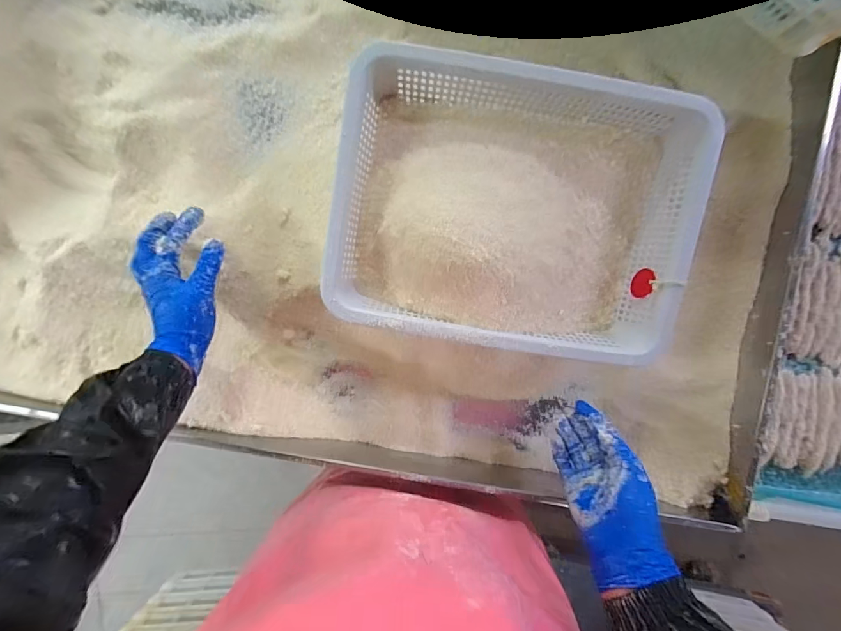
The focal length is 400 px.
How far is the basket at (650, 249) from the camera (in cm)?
44.7
